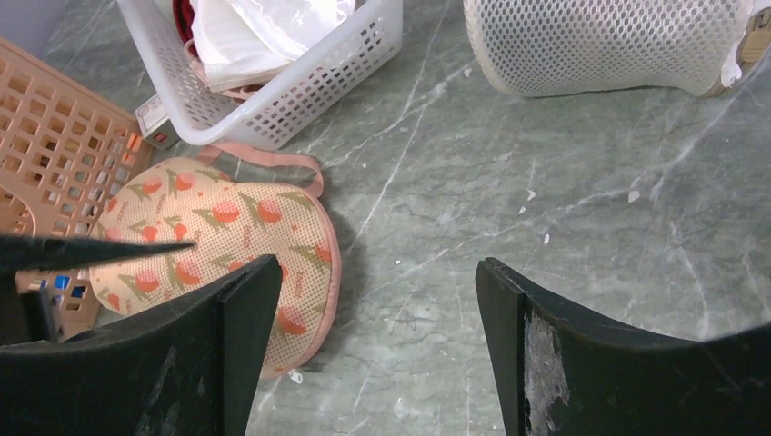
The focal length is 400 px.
Suppose a robot must pull the bag at pixel (247, 220), not push it, so it lines up with the image centre. Which side of the bag at pixel (247, 220) should the gripper hold, right or left?
Right
Drag the bag at pixel (247, 220) horizontally toward the nearest side edge of the frame. Which of its sides is at the front, right or left?
Left
